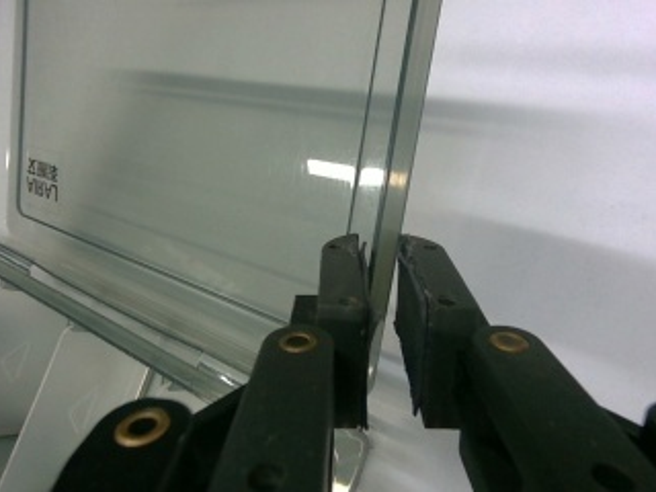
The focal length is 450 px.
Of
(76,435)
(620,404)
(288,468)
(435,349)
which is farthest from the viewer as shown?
(76,435)

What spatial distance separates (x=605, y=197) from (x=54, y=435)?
18.7 cm

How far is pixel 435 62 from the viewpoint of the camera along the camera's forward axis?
159 millimetres

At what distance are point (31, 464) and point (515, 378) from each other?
15.8 cm

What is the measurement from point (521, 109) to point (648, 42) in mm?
39

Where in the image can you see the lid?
(193, 154)

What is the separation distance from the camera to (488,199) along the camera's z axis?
13.8 centimetres

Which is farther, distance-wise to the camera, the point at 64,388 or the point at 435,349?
the point at 64,388

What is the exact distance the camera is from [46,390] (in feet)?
0.473

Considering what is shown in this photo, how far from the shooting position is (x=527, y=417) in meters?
0.054

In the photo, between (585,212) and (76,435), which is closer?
(585,212)

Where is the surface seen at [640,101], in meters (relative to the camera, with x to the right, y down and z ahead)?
(0.090, -0.042, 0.124)

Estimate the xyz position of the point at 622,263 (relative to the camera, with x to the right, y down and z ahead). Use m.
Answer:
(0.079, 0.005, 0.117)

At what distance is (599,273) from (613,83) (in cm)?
5.8

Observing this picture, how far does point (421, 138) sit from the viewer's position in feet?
0.499

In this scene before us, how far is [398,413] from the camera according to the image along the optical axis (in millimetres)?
134

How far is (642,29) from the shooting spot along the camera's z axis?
0.129 metres

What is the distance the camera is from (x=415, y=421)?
0.132 metres
